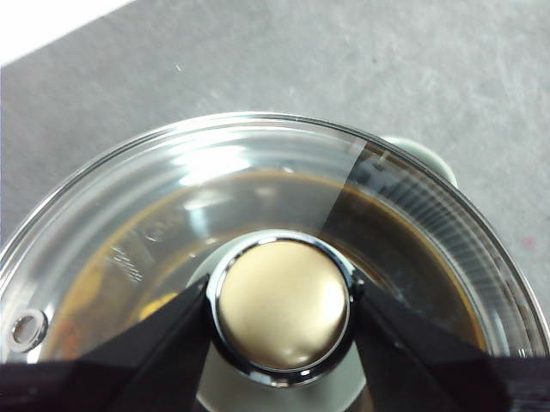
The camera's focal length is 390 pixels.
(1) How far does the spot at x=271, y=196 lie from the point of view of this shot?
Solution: 20.2 centimeters
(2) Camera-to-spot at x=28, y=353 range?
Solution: 16.0 centimeters
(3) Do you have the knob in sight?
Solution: Yes
